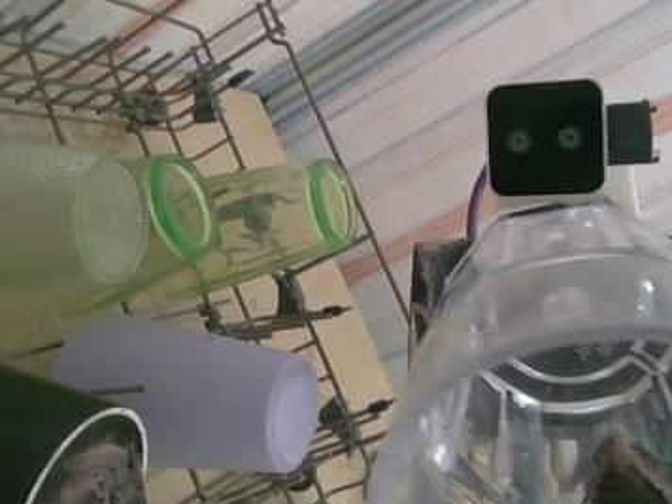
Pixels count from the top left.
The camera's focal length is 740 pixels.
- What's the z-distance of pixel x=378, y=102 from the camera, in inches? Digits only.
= 36.6
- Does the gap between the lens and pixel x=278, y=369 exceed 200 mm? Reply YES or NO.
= YES.
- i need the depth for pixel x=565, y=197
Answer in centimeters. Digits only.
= 26.3
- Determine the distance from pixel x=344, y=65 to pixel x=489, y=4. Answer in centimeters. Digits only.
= 19.5
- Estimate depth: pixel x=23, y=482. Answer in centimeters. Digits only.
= 26.0
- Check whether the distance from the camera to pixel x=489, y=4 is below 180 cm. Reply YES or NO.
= YES.
